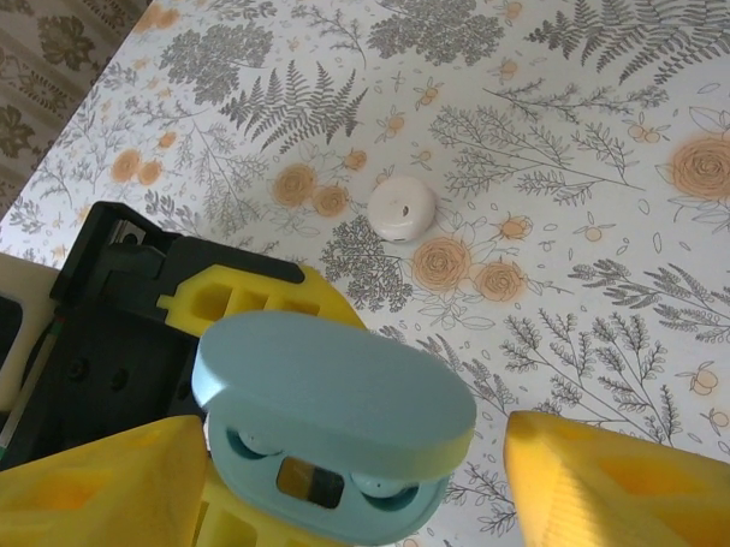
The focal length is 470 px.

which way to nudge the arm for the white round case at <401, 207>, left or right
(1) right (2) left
(1) right
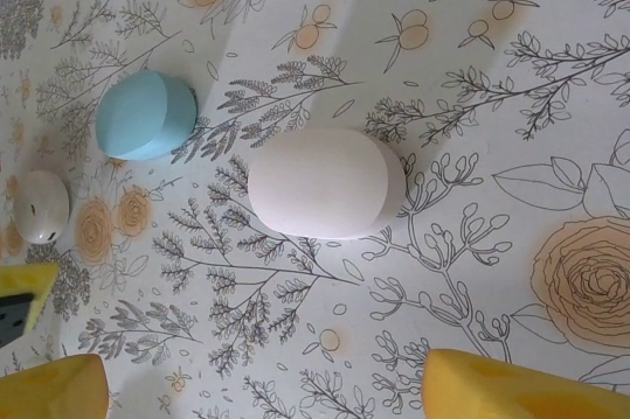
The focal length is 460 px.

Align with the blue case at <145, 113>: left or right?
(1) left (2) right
(1) left
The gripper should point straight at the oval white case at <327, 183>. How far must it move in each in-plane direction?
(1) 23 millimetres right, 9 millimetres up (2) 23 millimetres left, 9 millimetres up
(1) 23 millimetres right, 9 millimetres up
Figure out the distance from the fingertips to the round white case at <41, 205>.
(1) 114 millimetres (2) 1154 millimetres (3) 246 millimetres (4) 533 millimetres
(3) 246 millimetres
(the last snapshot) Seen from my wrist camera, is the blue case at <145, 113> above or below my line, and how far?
16 millimetres up
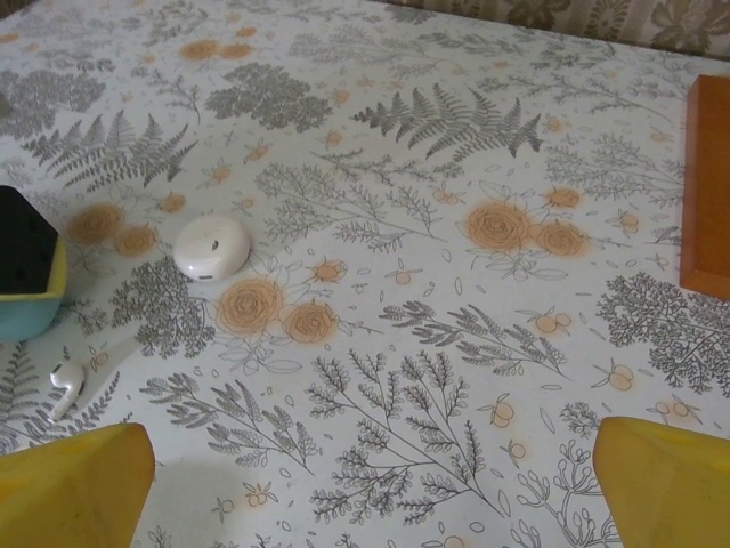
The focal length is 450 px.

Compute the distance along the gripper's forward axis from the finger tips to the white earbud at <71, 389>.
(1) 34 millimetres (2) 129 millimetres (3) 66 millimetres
(2) 129 millimetres
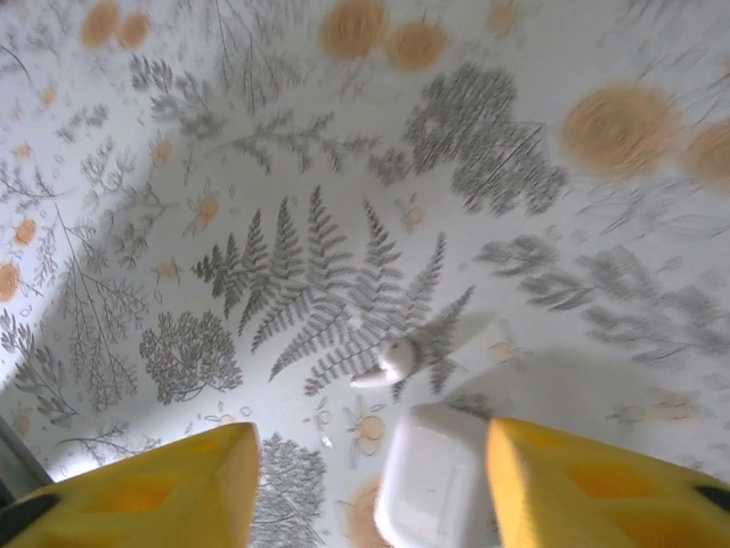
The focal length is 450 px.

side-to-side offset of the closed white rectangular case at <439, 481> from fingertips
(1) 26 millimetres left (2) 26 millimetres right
(2) 26 millimetres right
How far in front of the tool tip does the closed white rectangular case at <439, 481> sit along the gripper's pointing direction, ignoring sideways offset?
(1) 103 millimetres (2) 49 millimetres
(2) 49 millimetres
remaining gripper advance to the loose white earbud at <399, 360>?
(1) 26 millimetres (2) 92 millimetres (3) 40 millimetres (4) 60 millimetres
(2) 92 millimetres
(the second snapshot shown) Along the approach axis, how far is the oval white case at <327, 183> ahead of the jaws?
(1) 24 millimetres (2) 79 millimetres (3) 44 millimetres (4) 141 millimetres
(2) 79 millimetres
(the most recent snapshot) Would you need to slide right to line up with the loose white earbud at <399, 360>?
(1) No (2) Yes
(2) Yes
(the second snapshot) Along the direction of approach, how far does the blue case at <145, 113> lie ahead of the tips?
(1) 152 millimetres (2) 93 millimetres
(1) 152 millimetres
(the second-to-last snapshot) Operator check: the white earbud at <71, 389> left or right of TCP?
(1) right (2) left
(2) left
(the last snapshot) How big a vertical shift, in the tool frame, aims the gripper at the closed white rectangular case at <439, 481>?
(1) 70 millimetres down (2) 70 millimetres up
(1) 70 millimetres down
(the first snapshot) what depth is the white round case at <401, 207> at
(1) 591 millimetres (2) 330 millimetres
(2) 330 millimetres
